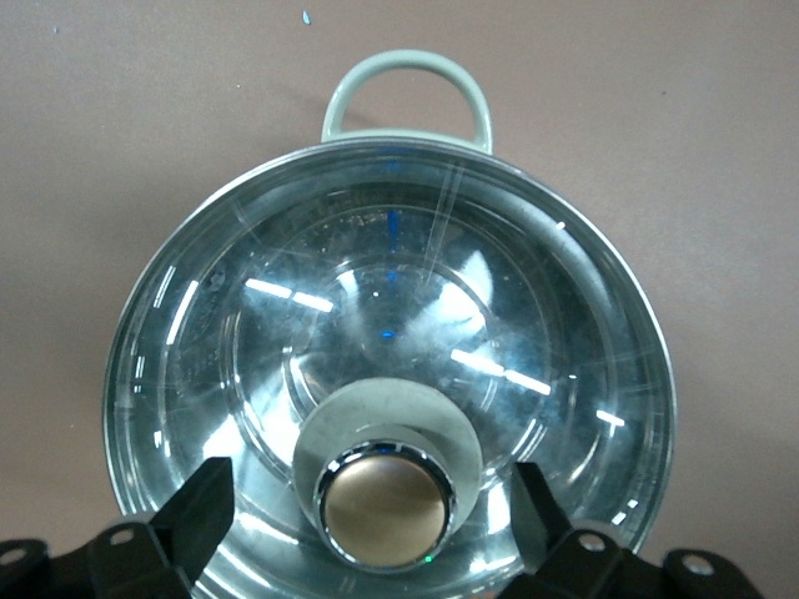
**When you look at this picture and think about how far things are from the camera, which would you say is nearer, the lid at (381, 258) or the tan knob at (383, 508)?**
the tan knob

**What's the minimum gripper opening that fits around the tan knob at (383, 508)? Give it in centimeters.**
3.7 centimetres

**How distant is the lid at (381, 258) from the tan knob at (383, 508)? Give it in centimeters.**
16.0 centimetres

